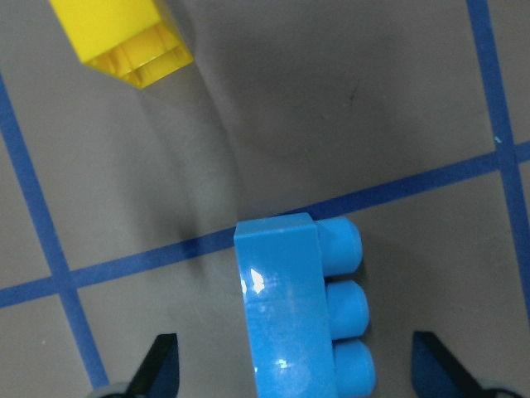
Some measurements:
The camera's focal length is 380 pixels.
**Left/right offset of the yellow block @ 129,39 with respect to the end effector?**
left: 64 mm

